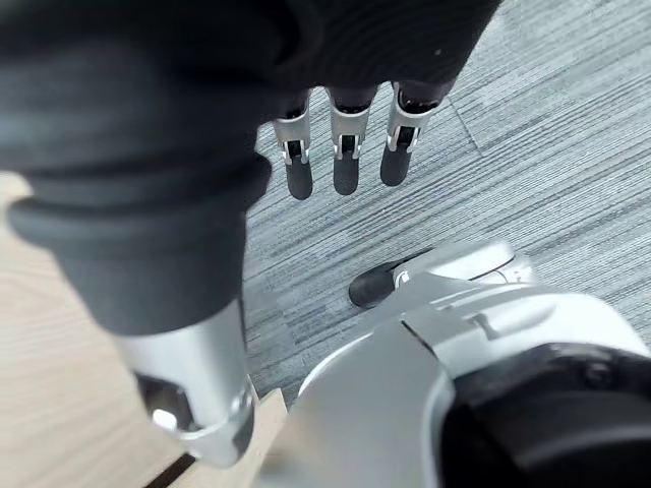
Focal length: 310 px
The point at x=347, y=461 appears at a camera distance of 0.067 m.
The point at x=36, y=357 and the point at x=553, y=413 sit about 0.397 m from each other.
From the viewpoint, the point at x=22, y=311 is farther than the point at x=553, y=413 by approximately 0.231 m.
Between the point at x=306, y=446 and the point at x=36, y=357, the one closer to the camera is the point at x=306, y=446.
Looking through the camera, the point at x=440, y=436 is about 0.072 m away.
